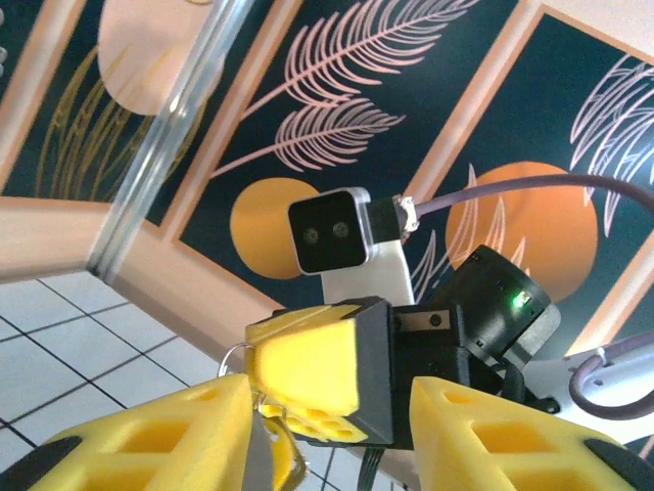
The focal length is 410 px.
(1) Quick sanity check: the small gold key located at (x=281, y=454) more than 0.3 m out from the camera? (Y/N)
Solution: N
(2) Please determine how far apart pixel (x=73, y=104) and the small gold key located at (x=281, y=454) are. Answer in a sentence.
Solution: Measured point to point, pixel (x=73, y=104) and the small gold key located at (x=281, y=454) are 0.568 m apart.
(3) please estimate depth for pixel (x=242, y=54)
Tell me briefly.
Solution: The scene depth at pixel (x=242, y=54) is 0.690 m.
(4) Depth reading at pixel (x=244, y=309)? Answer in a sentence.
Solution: From where the picture was taken, pixel (x=244, y=309) is about 0.723 m away.
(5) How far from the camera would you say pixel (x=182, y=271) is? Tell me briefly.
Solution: The z-distance from the camera to pixel (x=182, y=271) is 0.739 m.
